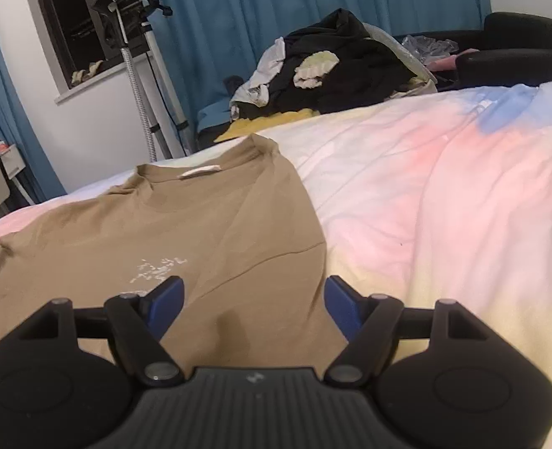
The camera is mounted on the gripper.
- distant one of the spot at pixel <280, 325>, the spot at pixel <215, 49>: spot at pixel <215, 49>
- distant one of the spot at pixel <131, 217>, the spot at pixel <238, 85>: spot at pixel <238, 85>
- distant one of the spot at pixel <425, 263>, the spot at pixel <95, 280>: spot at pixel <95, 280>
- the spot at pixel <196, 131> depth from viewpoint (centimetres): 119.2
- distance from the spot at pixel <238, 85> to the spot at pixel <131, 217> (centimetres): 113.9
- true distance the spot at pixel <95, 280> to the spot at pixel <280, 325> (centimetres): 20.0
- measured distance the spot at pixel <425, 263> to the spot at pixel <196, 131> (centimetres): 113.9
